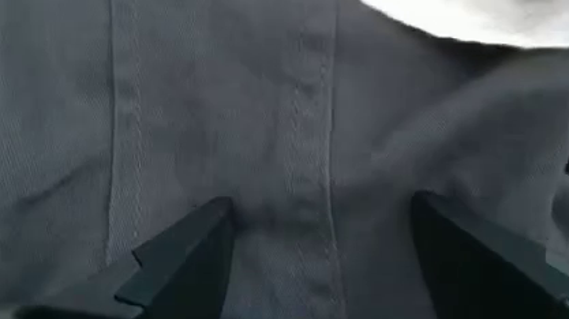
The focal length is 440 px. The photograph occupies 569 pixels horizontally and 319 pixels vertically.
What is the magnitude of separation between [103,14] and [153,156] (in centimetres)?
4.4

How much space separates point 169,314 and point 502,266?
0.052 m

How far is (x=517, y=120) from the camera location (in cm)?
11.1

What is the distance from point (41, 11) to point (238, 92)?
0.064 m

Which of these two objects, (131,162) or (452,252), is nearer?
(452,252)

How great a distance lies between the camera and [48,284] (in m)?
0.117

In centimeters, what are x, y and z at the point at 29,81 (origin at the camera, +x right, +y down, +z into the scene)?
(-7.2, -2.2, 12.3)

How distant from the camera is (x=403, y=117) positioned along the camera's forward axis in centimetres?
11.6

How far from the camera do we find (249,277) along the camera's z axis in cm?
11.5

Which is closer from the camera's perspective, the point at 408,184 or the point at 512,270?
the point at 512,270

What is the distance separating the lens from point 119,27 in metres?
0.122

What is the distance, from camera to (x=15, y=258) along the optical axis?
0.116 m

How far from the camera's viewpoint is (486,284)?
75mm

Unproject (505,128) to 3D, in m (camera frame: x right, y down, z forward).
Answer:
(0.056, -0.008, 0.111)

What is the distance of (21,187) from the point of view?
0.117 metres

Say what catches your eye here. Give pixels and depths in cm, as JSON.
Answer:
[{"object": "grey garment", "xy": [298, 96], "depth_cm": 11.7}]

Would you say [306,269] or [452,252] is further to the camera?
[306,269]
